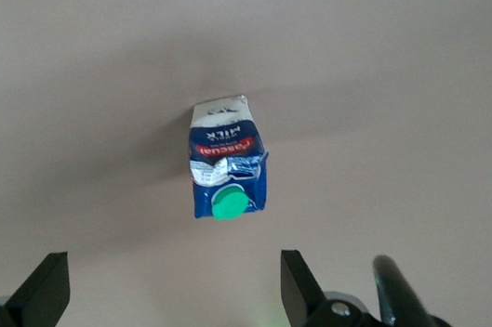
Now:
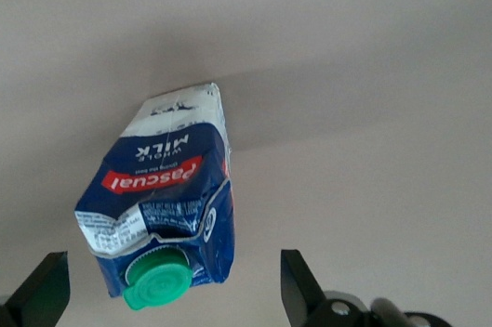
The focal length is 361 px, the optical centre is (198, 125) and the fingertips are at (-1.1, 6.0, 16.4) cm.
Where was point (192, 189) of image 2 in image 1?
[254, 150]
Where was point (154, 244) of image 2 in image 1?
[231, 180]
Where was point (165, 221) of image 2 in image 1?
[238, 167]
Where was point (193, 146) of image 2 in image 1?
[245, 132]
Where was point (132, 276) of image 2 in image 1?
[217, 198]
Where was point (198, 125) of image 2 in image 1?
[244, 121]
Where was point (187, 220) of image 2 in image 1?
[251, 166]
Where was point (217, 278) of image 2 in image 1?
[259, 207]
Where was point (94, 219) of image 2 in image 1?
[201, 165]
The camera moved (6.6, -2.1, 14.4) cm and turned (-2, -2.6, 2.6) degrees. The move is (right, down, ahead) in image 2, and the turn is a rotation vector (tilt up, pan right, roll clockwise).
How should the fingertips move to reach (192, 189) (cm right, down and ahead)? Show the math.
Match in image 1: (254, 150)
Lens distortion: small
Without the rotation = (254, 150) rotated by (2, 2.6, -2.6) degrees = (272, 135)
Disparity in x = 272 - 192 = 80 px
Pixels from centre = 272 - 198 = 74 px
Depth = (focal length * move right - pixels from centre * move ahead) / disparity = (361 * 6.6 - 74 * 14.4) / 80 = (2382.6 - 1065.6) / 80 = 1317 / 80 = 16.5 cm
Right of the camera = (x - centre x) * depth / focal length = (192 - 198) * 16.5 / 361 = -0.3 cm
Down from the camera = (y - centre y) * depth / focal length = (189 - 125) * 16.5 / 361 = 2.9 cm
Offset = (right, down, depth) - fingertips = (-0.3, 2.9, 16.5) - (-1.1, 6.0, 16.4) = (0.8, -3.1, 0.1) cm
Between the fingers? no
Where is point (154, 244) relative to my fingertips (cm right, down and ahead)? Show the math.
Match in image 1: (231, 180)
Lens distortion: small
Without the rotation = (231, 180) rotated by (2, 2.6, -2.6) degrees = (250, 166)
Disparity in x = 250 - 154 = 96 px
Pixels from centre = 250 - 198 = 52 px
Depth = (focal length * move right - pixels from centre * move ahead) / disparity = (361 * 6.6 - 52 * 14.4) / 96 = (2382.6 - 748.8) / 96 = 1633.8 / 96 = 17.0 cm
Right of the camera = (x - centre x) * depth / focal length = (154 - 198) * 17.0 / 361 = -2.1 cm
Down from the camera = (y - centre y) * depth / focal length = (244 - 125) * 17.0 / 361 = 5.6 cm
Offset = (right, down, depth) - fingertips = (-2.1, 5.6, 17.0) - (-1.1, 6.0, 16.4) = (-1.0, -0.4, 0.6) cm
Between the fingers? maybe
